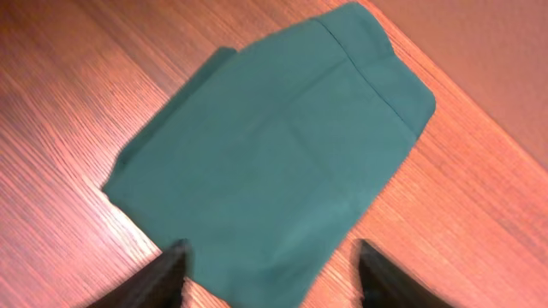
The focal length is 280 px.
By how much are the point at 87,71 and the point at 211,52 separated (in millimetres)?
117

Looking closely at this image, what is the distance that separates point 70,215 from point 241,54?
0.623 ft

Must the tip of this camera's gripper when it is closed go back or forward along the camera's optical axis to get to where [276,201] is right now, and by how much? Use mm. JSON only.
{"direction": "forward", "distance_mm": 123}

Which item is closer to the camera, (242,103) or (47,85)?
(242,103)

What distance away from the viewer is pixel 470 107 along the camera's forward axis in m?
0.33

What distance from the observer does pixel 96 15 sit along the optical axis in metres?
0.27

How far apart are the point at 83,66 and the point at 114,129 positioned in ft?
0.23

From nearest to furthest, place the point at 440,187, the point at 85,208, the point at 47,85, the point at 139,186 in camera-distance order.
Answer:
the point at 139,186 < the point at 85,208 < the point at 47,85 < the point at 440,187

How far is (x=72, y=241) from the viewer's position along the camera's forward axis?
21.6cm

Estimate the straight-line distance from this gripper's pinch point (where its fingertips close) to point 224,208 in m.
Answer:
0.12

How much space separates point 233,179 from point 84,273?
136mm

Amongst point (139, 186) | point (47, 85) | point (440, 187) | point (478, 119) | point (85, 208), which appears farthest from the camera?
point (478, 119)

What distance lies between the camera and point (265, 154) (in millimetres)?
219

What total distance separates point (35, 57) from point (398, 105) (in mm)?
332

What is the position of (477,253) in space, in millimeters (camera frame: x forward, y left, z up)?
(279, -207, -101)

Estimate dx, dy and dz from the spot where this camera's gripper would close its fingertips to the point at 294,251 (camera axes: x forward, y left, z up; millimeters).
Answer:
(123, -17, -43)

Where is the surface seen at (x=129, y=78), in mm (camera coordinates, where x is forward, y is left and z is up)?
(262, 138, 73)

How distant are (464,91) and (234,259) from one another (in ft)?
1.08

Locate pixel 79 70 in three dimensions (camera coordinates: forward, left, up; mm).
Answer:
(255, 181, 78)

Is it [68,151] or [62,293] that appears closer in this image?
[62,293]

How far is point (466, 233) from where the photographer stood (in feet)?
0.93

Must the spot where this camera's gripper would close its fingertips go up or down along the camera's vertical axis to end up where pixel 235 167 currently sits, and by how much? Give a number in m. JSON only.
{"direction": "up", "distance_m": 0.024}

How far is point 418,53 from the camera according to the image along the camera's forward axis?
34.1cm

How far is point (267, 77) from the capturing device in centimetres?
22.7

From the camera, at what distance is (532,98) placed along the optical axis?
0.941 ft

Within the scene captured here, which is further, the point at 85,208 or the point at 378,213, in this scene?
the point at 378,213

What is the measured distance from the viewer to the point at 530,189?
0.32 metres
